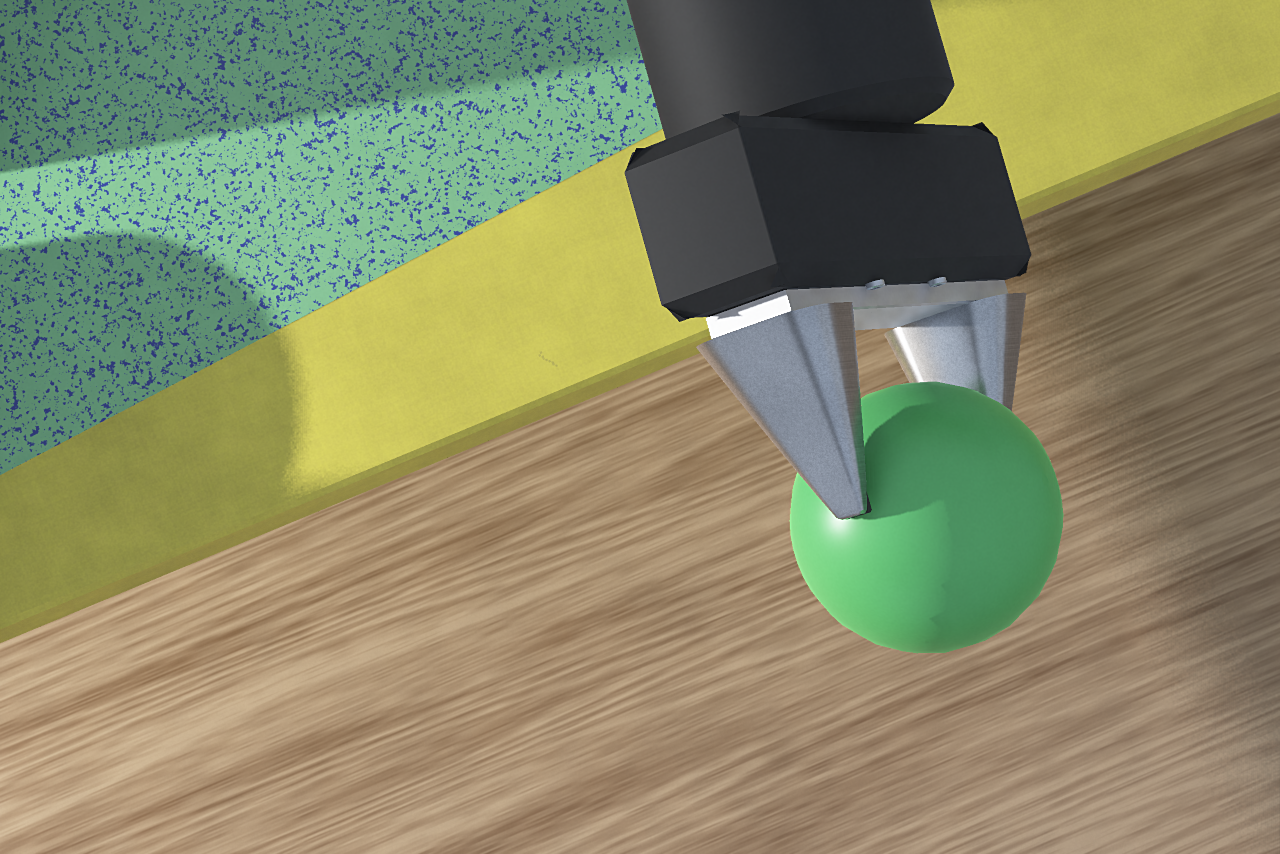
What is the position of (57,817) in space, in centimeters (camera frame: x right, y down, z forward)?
(-29.7, 19.9, 174.5)

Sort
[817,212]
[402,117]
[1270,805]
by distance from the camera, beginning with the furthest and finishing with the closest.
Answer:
[1270,805]
[402,117]
[817,212]

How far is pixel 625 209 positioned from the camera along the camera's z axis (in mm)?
1135

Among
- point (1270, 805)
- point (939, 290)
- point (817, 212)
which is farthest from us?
point (1270, 805)

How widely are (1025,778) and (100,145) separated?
778 mm

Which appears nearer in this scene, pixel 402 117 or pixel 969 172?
pixel 969 172

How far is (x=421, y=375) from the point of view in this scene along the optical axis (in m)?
1.124

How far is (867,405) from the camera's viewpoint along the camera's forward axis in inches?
32.69

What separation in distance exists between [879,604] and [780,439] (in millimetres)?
48

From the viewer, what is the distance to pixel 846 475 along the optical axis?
80.3 centimetres

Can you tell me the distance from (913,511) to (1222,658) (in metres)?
0.996

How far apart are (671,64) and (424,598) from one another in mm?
958

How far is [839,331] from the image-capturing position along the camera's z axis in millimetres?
795

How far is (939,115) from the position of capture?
1143 millimetres

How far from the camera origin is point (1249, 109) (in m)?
1.147

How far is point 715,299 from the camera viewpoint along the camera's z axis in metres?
0.791

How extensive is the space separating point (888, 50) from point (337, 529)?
3.236ft

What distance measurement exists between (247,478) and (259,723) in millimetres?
656

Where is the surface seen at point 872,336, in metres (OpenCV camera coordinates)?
(0.122, -0.047, 1.796)

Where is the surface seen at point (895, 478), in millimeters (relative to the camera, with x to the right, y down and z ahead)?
(60, 12, 811)

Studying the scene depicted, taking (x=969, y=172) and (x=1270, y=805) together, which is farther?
(x=1270, y=805)

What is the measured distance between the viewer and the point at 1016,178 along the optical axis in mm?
1140

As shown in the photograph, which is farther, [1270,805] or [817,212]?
[1270,805]
